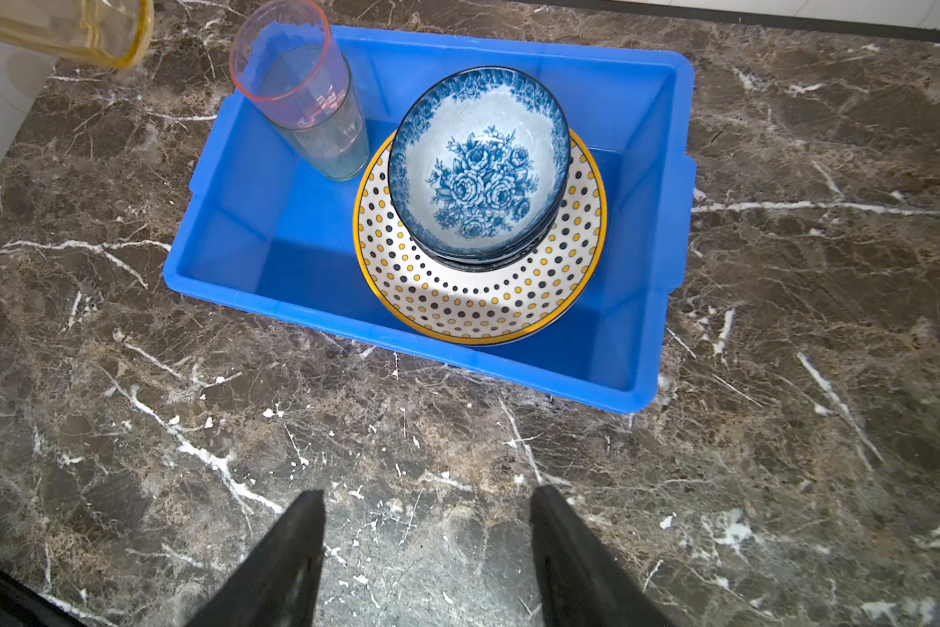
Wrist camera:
1. Should the hand be moved left or right to match up with the dotted yellow-rimmed plate at [471, 300]?
Right, as far as I can tell.
2. What distance along the pointing axis separates the jaws from the dotted yellow-rimmed plate at [471, 300]? Roughly is fine.
Roughly 213 millimeters.
3. Forward distance along the gripper's pointing direction, fingertips to the blue-and-white flower bowl at [482, 165]? Roughly is fine.
Looks like 231 millimeters.
4. Looking at the image, is the greenish tumbler at [339, 150] situated on the gripper's left or right?
The answer is left.
